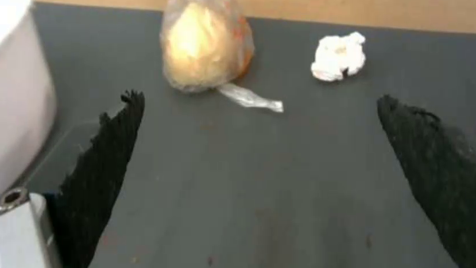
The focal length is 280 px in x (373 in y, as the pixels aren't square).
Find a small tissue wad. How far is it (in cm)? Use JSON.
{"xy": [339, 56], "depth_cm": 28.6}
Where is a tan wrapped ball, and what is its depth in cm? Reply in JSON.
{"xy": [206, 39], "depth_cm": 27.4}
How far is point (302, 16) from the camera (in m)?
0.381
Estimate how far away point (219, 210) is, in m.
0.208
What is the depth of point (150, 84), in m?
0.305
